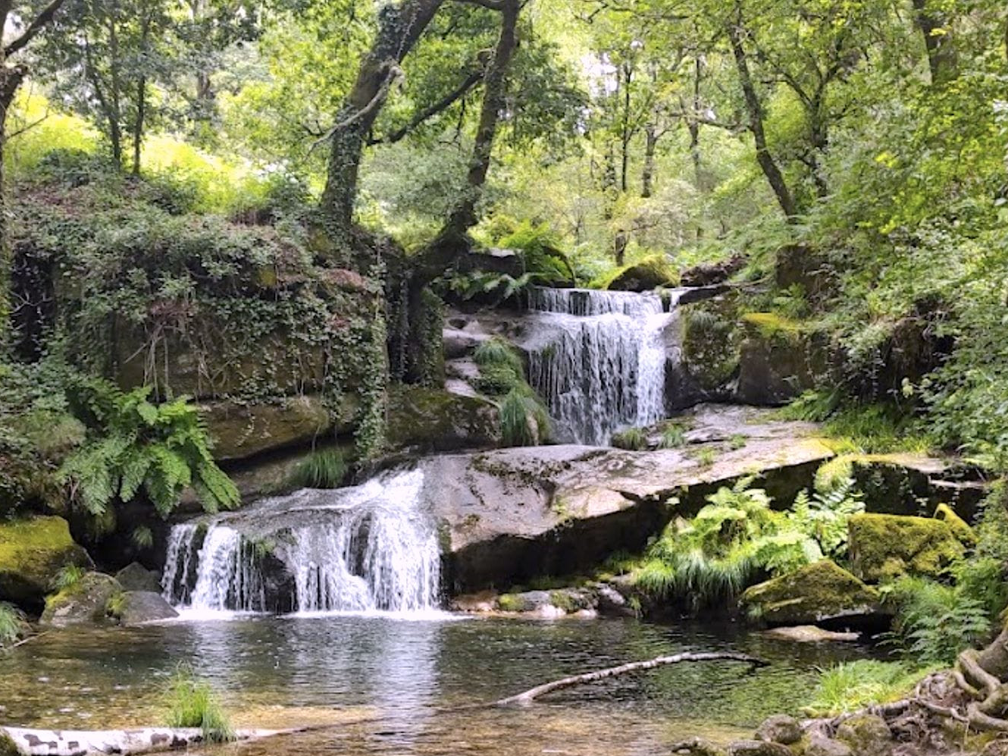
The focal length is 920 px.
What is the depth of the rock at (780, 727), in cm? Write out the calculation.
Opposite edges: (760, 725), (803, 733)
Real size ~ 25.5 cm
Size in the image = sqrt((803 - 760)**2 + (733 - 725)**2) = 44 px
Distance from the camera = focal length * real size / size in the image = 920 * 25.5 / 44 = 533.2 cm
